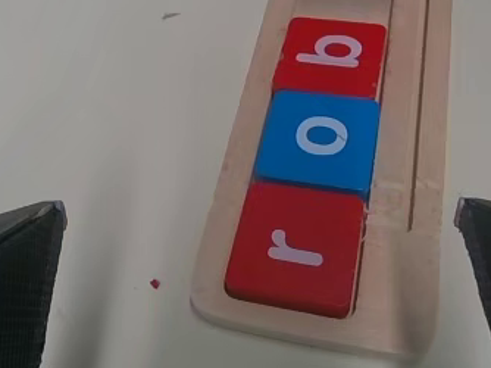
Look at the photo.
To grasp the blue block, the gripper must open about 0.03 m.
